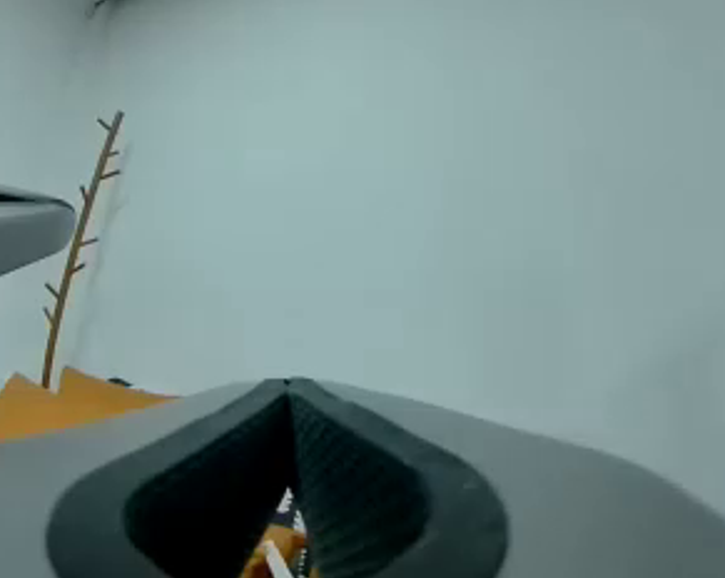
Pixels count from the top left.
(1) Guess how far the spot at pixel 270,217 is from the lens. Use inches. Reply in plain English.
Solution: Somewhere near 43.4 inches.
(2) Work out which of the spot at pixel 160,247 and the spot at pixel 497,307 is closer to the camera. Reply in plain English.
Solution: The spot at pixel 497,307, it seems.
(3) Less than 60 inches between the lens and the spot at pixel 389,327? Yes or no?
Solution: Yes
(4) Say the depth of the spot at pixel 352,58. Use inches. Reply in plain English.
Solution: Looks like 41.6 inches.
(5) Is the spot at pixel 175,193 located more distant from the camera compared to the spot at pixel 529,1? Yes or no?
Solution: Yes
